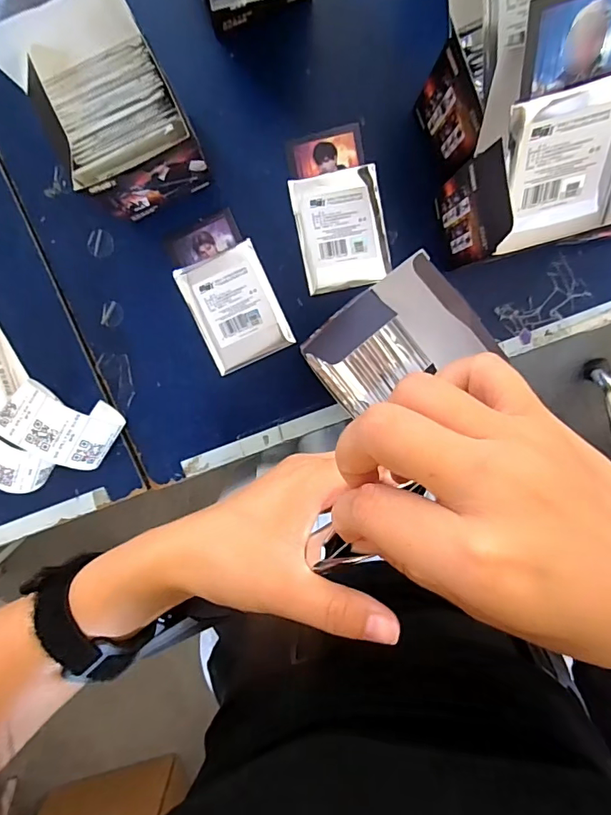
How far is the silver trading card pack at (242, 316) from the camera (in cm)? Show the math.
Endpoints: (211, 257), (259, 360)
Actual size ~ 10.8 cm
Size in the image = sqrt((259 - 211)**2 + (360 - 257)**2) = 114 px
Focal length ~ 470 px
Distance from the camera = focal length * actual size / size in the image = 470 * 10.8 / 114 = 44.5 cm
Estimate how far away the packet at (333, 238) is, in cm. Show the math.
Endpoints: (333, 171), (356, 288)
Actual size ~ 11.0 cm
Size in the image = sqrt((356 - 333)**2 + (288 - 171)**2) = 119 px
Distance from the camera = focal length * actual size / size in the image = 470 * 11.0 / 119 = 43.4 cm
